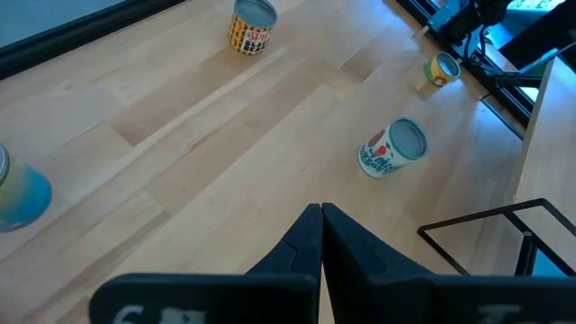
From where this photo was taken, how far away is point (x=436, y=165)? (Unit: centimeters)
53.0
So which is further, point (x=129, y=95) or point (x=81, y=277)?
point (x=129, y=95)
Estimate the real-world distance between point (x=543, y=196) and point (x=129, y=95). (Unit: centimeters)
54.0
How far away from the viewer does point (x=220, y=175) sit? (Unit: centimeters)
37.4
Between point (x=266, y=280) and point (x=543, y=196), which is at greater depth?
point (x=543, y=196)
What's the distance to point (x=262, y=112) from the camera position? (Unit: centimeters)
43.2
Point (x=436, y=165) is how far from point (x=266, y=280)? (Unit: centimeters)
56.4
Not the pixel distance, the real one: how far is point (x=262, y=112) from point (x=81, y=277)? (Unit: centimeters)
29.0
